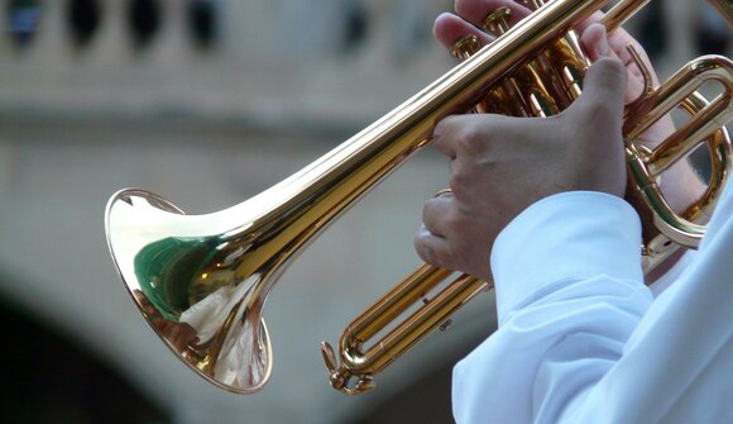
* **the trumpet bell rim at 168,315 distance from viewpoint (centimetres):** 115.2
* **Distance (the trumpet bell rim at 168,315, the trumpet bell at 191,287) (centimetres):** 1.9
* **the surface at 450,210 to the surface at 252,310 dist (centimetres):** 16.4
* **the surface at 590,177 ↔ the surface at 252,274 distance (centimetres):** 23.5
* **the trumpet bell at 191,287 distance from lens (centimetres):** 115.9
